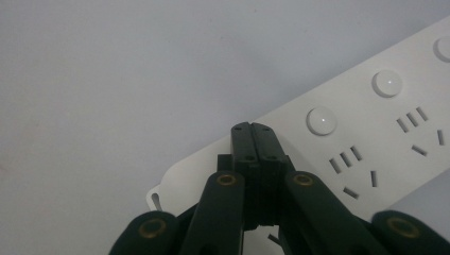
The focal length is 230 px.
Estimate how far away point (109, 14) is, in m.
0.159
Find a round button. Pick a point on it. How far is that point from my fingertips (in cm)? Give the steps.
Where the fingertips would meet: at (242, 140), depth ~ 11.2 cm
Round button: at (321, 119), depth ~ 11.4 cm
Ahead = object depth - fingertip depth = 11.4 - 11.2 = 0.2 cm
Right of the fingertips ~ 3.9 cm
Down from the fingertips ~ -1.0 cm
Distance = sqrt(ahead**2 + right**2 + down**2) = sqrt(0.2**2 + 3.9**2 + (-1.0)**2) = 4.0 cm
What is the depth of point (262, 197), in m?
0.072
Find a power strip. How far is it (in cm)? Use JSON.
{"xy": [363, 130], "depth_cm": 11.4}
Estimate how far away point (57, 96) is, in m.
0.145
